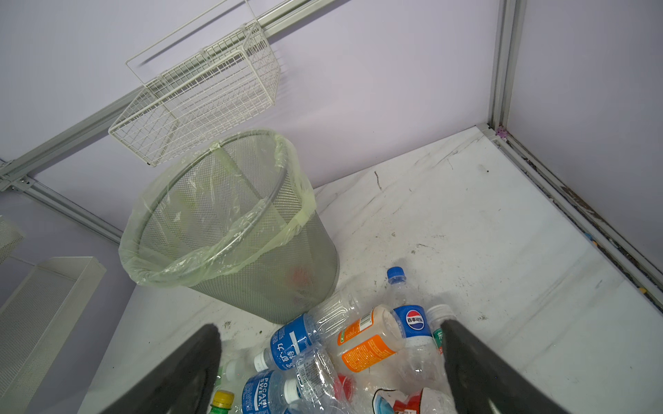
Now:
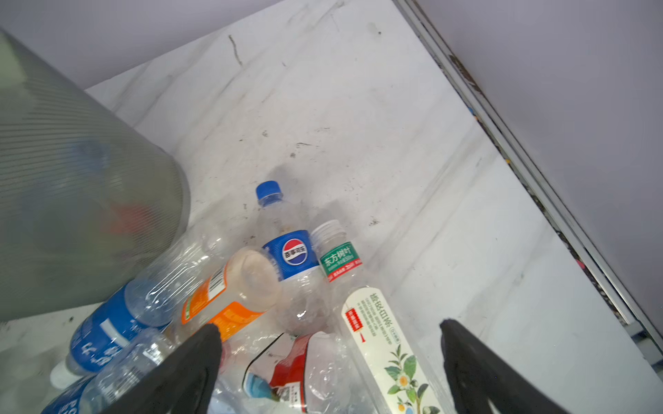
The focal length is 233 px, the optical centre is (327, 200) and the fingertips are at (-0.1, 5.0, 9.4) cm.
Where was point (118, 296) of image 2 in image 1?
[300, 319]
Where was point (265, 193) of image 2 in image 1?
[394, 274]
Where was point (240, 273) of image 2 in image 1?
[381, 318]
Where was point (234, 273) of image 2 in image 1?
[378, 317]
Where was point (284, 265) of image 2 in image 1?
[406, 327]
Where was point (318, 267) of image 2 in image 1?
[431, 338]
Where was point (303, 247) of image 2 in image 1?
[421, 318]
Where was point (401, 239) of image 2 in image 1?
[511, 339]
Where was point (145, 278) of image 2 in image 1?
[315, 313]
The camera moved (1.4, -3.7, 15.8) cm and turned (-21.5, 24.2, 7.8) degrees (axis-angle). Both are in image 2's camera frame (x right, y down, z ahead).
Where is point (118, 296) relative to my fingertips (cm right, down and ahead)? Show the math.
Match in image 1: (300, 319)
Lens distortion: small
Corrected for the turn = (300, 319) rotated by (21.5, -24.2, -7.8) degrees = (210, 239)
Shift in x = 210 - 118 = 92 px
Pixels from centre = 210 - 327 = -117 px
Depth = (focal length * move right - pixels from centre * move ahead) / shift = (233 * 1.4 - (-117) * 15.8) / 92 = (326.2 - (-1848.6)) / 92 = 2174.8 / 92 = 23.6 cm
Right of the camera ≈ -21.2 cm
Down from the camera ≈ 9.2 cm
From the fingertips = (right, down, depth) - fingertips = (-21.2, 9.2, 23.6) - (-0.1, 5.0, 9.4) = (-21.1, 4.2, 14.2) cm
Between the fingers? no
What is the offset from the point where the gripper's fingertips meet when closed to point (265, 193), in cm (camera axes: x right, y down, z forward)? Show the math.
Match in image 1: (394, 274)
Lens distortion: small
Corrected for the turn = (394, 274) rotated by (21.5, -24.2, -7.8) degrees = (295, 180)
Shift in x = 295 - 265 = 30 px
Pixels from centre = 295 - 327 = -32 px
Depth = (focal length * move right - pixels from centre * move ahead) / shift = (233 * 1.4 - (-32) * 15.8) / 30 = (326.2 - (-505.6)) / 30 = 831.8 / 30 = 27.7 cm
Right of the camera = (x - centre x) * depth / focal length = (265 - 327) * 27.7 / 233 = -7.4 cm
Down from the camera = (y - centre y) * depth / focal length = (193 - 200) * 27.7 / 233 = -0.8 cm
From the fingertips = (right, down, depth) - fingertips = (-7.4, -0.8, 27.7) - (-0.1, 5.0, 9.4) = (-7.3, -5.8, 18.3) cm
Between the fingers? no
